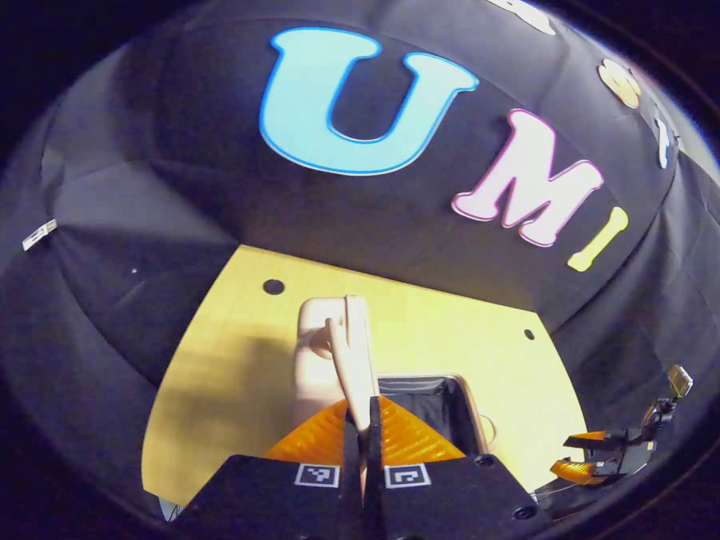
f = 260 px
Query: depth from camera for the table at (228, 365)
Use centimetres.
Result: I'd say 39.6 centimetres.
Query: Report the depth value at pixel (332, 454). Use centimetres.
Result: It's about 7.5 centimetres away.
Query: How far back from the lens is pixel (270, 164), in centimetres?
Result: 42.8 centimetres from the camera.
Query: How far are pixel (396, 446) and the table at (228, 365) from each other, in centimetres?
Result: Looks like 42.3 centimetres.
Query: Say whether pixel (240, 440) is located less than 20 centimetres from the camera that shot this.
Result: no
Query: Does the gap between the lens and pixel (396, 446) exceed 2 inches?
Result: yes
